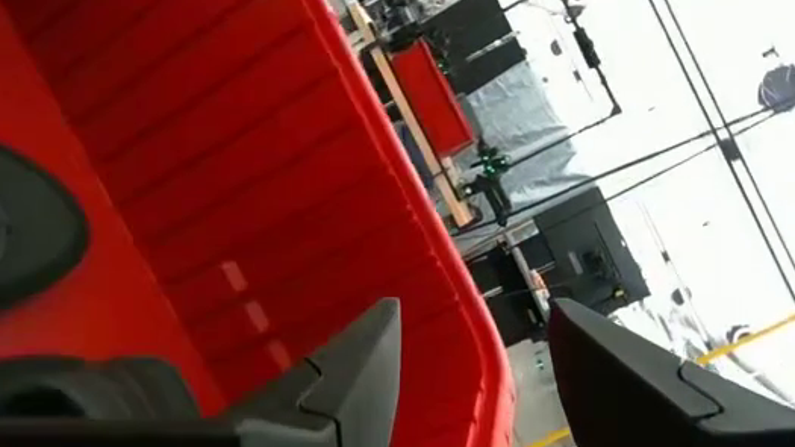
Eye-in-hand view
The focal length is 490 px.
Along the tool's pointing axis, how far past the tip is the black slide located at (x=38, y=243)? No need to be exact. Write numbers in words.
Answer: one hundred forty-seven millimetres
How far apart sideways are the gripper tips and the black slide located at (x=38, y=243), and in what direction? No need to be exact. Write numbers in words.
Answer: two hundred twenty millimetres left
